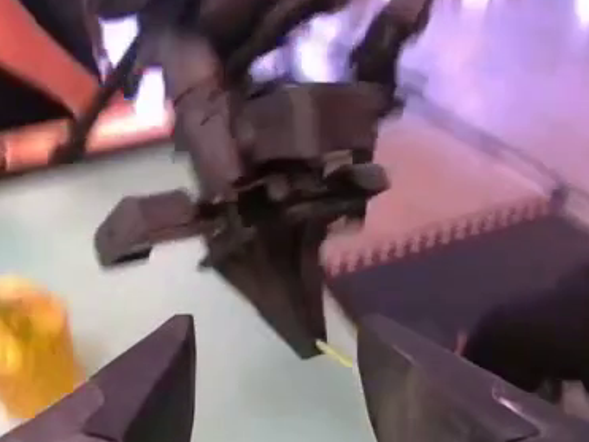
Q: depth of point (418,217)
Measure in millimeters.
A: 1960 millimeters
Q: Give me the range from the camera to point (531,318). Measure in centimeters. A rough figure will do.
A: 85 centimeters
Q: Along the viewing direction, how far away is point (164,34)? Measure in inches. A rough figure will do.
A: 11 inches
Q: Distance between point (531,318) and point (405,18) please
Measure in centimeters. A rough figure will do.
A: 50 centimeters
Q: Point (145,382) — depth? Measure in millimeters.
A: 71 millimeters
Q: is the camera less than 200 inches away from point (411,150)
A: Yes
